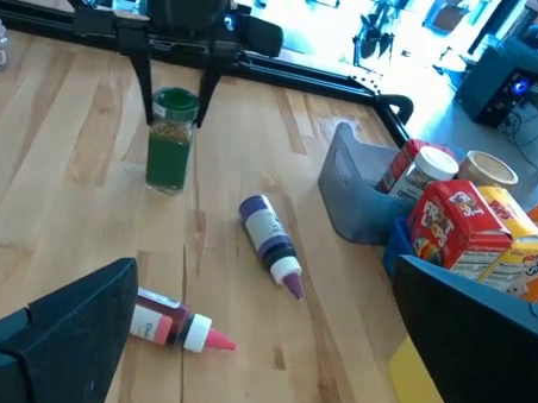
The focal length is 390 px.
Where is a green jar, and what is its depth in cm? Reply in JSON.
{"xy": [175, 101], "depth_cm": 36.9}
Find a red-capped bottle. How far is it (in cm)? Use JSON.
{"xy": [164, 321], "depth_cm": 28.9}
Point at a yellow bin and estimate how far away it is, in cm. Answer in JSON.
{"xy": [411, 372], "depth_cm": 31.4}
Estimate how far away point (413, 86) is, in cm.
341.6
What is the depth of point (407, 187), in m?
0.418
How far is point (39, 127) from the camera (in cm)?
45.4
